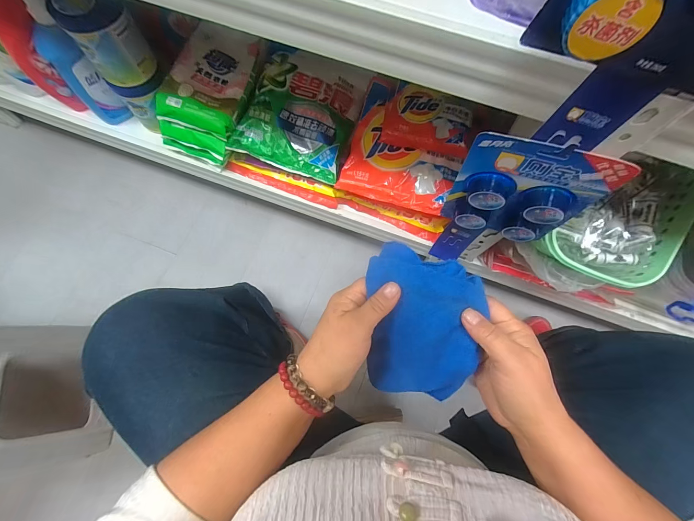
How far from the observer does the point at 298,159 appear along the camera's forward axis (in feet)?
2.177

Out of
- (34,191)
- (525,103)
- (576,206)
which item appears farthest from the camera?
(34,191)

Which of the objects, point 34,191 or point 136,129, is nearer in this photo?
point 136,129

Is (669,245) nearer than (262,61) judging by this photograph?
Yes

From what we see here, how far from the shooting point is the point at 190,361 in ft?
1.139

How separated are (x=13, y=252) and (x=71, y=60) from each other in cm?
57.2

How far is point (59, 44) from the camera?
0.595 meters

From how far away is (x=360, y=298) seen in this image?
0.978 feet

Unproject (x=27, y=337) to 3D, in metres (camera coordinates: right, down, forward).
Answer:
(-0.588, 0.141, 0.561)

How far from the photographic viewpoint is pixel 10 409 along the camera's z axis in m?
0.520

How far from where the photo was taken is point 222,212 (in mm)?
881

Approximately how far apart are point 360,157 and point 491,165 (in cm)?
31.1

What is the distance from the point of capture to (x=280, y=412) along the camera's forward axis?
270mm

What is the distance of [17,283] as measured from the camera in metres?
0.814

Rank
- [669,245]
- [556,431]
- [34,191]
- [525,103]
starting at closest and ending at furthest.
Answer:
[556,431]
[525,103]
[669,245]
[34,191]

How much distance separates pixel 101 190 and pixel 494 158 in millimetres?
1050

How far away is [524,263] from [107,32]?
86.4cm

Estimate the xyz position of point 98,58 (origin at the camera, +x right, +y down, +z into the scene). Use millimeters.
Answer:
(-470, -381, 577)

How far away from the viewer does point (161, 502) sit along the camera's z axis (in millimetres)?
246

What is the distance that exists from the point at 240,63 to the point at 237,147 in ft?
0.601

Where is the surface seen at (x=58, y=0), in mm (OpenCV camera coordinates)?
(-490, -441, 518)

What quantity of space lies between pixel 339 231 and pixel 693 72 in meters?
0.706

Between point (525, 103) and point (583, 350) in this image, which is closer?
point (525, 103)
